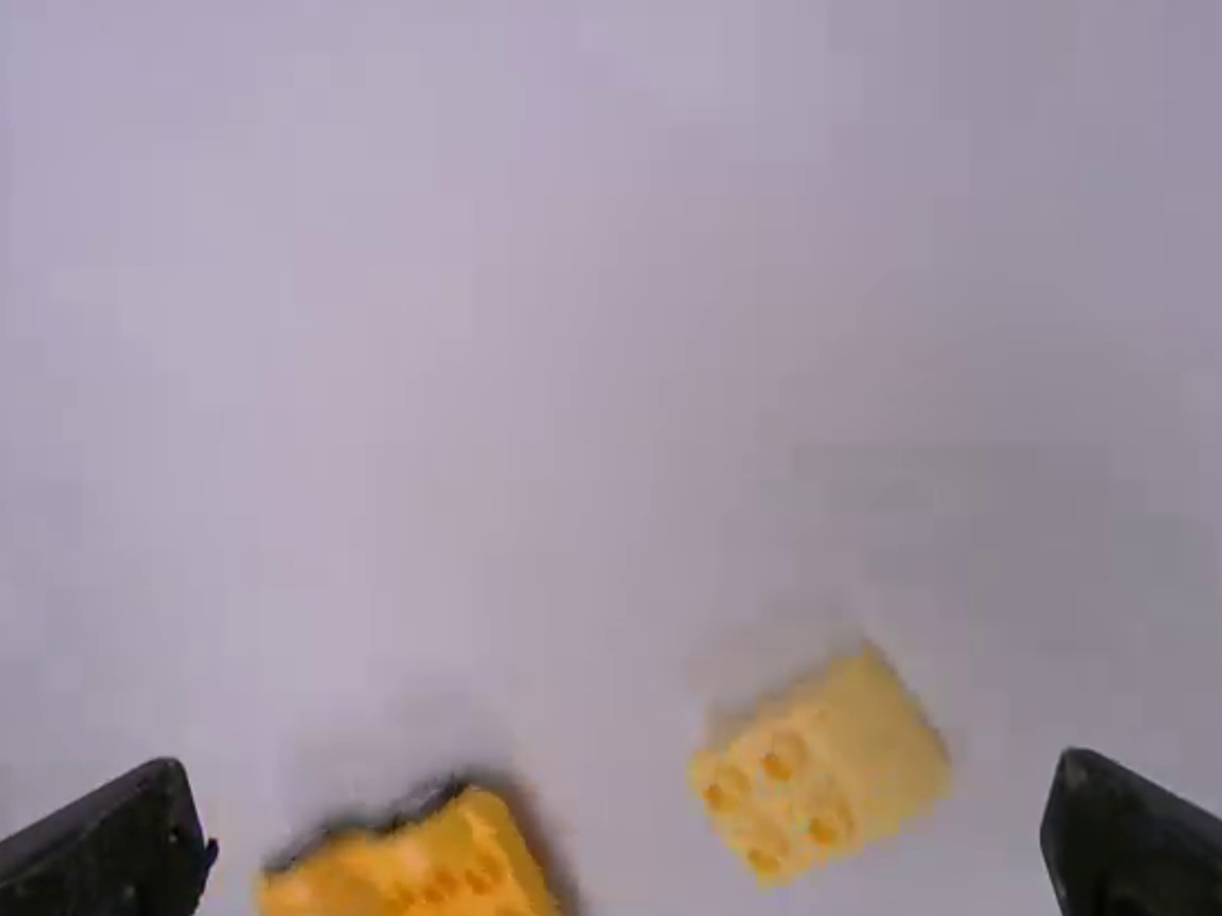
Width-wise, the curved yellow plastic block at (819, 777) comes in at 3.4 centimetres.
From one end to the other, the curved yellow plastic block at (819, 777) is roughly 5.1 centimetres.
